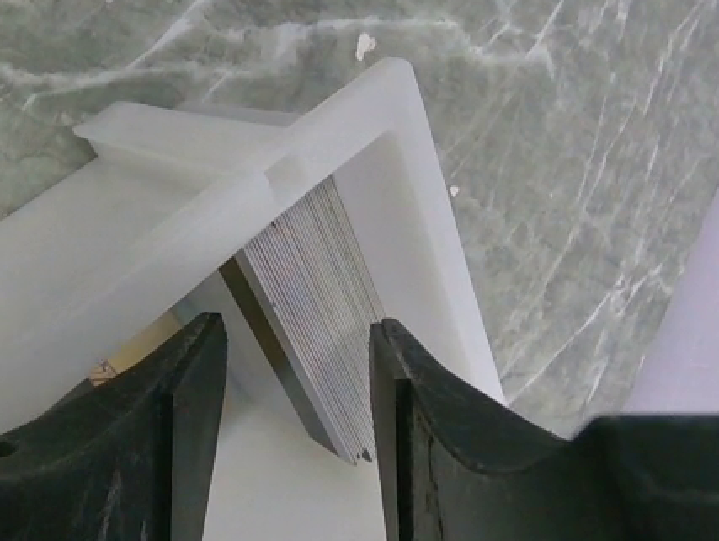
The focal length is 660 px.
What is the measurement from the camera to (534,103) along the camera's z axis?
11.57 inches

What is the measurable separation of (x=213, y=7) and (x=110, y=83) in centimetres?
3.6

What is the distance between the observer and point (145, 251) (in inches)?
4.17

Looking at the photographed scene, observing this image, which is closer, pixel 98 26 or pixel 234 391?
pixel 98 26

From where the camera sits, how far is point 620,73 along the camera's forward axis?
33.9 centimetres

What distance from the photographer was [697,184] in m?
0.450

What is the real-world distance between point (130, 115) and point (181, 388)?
8.2cm

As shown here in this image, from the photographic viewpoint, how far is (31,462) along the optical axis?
6.8cm

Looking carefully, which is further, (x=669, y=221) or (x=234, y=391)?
(x=669, y=221)

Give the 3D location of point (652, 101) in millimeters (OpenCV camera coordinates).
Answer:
(162, -94, 372)

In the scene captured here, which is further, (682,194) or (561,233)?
(682,194)

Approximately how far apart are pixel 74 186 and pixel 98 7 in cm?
4.4

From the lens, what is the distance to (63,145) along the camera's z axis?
6.24 inches

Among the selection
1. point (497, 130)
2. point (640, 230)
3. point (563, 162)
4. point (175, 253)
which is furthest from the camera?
point (640, 230)

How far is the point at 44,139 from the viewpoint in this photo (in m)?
0.155

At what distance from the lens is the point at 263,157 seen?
0.383ft

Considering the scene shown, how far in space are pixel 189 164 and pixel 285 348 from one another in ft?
0.170

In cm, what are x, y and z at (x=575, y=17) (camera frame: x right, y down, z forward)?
(9.7, -11.4, 29.8)

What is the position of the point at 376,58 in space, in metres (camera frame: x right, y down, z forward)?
(0.006, -0.072, 0.222)

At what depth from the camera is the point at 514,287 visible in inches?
12.69

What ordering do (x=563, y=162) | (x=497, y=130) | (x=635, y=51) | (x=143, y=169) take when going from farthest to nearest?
(x=635, y=51)
(x=563, y=162)
(x=497, y=130)
(x=143, y=169)

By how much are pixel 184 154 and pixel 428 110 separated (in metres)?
0.133

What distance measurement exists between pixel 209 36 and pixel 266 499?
132 mm
